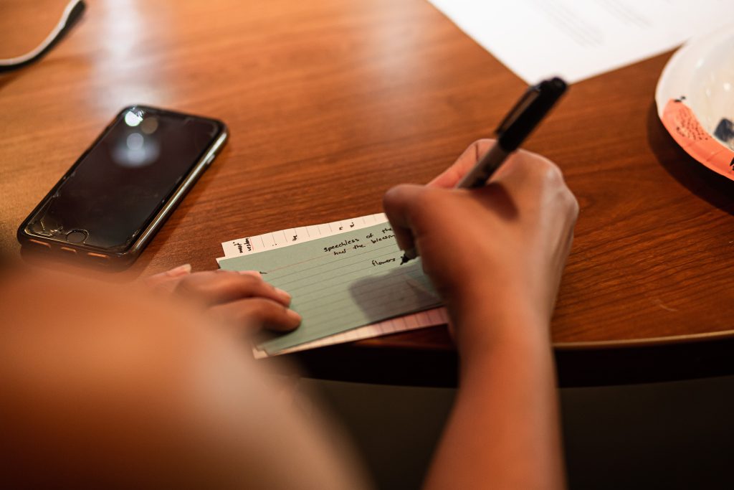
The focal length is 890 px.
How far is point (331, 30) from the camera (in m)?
0.689
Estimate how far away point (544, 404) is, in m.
0.426
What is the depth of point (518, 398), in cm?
42.3
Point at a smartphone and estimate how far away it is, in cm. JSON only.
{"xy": [123, 186], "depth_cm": 55.0}
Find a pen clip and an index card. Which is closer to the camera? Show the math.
Pen clip: at (519, 109), depth ≈ 44.8 cm
Index card: at (340, 283), depth ≈ 50.9 cm
Depths: 44.8 < 50.9
Closer: pen clip
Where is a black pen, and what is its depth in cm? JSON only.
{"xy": [510, 135], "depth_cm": 45.5}
